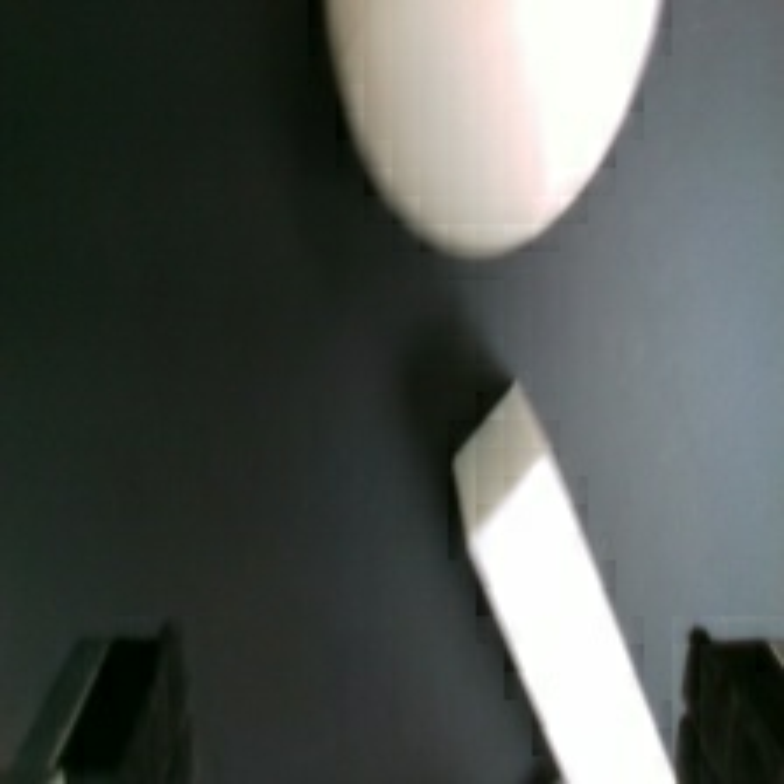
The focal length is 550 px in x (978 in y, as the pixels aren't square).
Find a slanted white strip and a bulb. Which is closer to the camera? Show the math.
Slanted white strip: at (544, 579), depth ≈ 12.2 cm
Bulb: at (491, 106), depth ≈ 8.6 cm
Depths: 8.6 < 12.2
Answer: bulb
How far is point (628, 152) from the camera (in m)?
0.14
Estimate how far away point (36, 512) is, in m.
0.15
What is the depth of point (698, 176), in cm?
14.2
